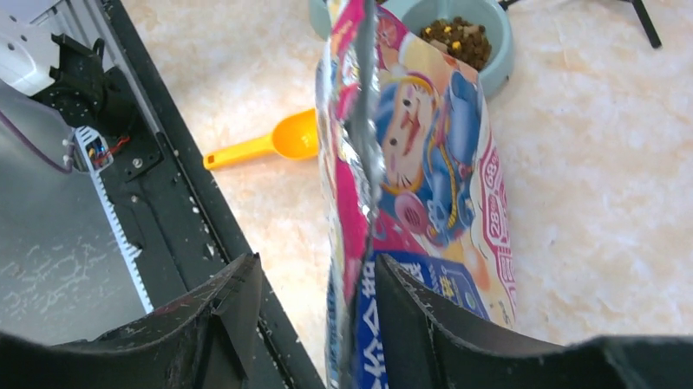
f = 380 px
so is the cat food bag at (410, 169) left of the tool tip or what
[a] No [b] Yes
[a]
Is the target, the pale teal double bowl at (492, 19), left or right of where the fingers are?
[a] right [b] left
[a]
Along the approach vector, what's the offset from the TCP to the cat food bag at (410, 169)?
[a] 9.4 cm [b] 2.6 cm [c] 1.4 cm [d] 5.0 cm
[a]
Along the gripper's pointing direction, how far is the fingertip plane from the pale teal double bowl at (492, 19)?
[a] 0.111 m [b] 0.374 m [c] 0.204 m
[b]
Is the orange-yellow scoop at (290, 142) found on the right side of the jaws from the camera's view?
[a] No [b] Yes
[a]
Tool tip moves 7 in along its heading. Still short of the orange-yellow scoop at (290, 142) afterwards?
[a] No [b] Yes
[b]
